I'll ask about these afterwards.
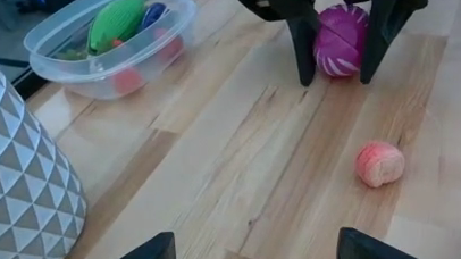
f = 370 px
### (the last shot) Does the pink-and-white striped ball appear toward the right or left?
right

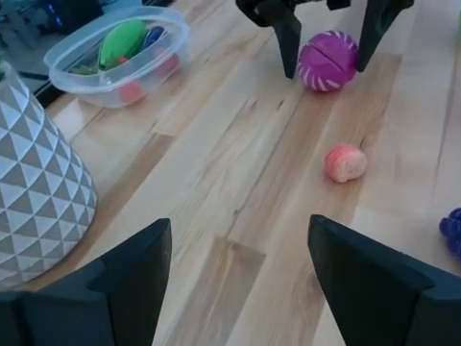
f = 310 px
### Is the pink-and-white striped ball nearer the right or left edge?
right

